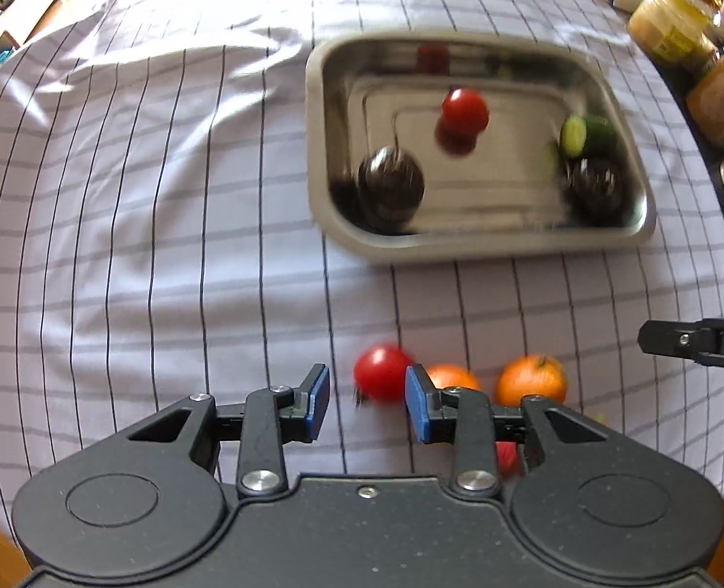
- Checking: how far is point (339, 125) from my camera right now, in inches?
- 9.3 in.
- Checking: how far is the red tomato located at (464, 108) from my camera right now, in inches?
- 8.8 in.
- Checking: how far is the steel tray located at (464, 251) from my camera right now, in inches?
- 7.7 in.
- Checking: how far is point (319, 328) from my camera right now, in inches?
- 8.7 in.
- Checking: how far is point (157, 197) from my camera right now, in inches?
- 9.2 in.
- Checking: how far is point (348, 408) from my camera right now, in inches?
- 8.4 in.
